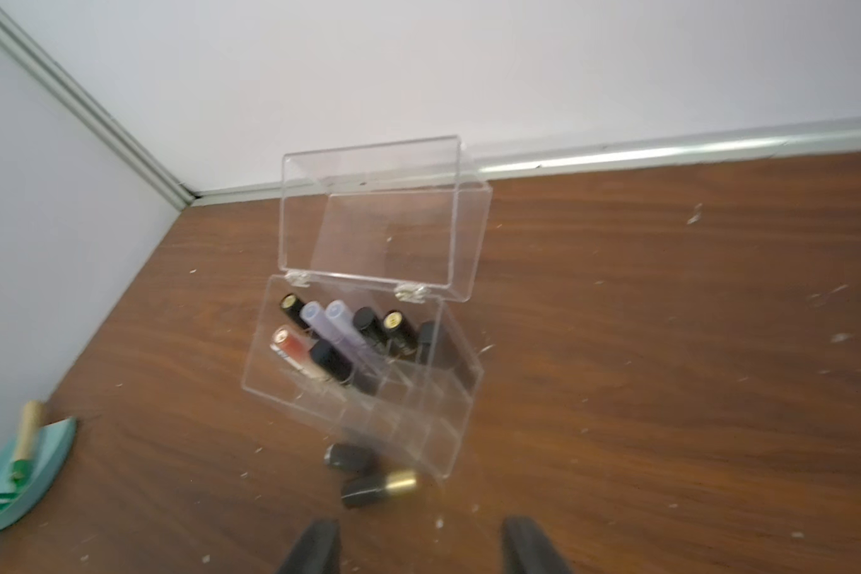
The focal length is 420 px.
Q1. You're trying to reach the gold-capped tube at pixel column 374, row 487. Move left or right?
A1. left

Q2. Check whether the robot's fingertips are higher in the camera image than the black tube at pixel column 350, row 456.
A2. no

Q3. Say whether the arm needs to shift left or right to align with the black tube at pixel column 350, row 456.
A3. left

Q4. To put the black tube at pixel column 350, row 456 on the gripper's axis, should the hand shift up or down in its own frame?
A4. down

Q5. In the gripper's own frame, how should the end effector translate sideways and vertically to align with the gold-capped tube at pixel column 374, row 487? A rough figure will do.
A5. 0.02 m to the left, 0.18 m down

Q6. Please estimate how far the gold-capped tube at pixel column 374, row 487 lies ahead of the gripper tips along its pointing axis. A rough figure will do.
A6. 0.17 m

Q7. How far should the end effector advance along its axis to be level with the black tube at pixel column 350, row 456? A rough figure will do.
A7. 0.20 m

